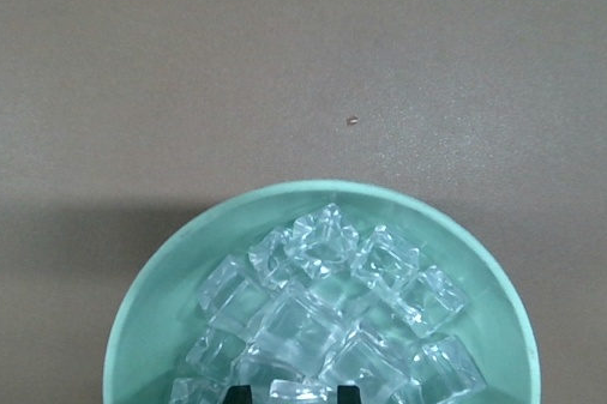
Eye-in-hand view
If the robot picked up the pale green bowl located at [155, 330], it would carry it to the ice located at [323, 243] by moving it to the right in the frame.
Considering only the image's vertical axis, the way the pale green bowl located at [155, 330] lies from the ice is down.
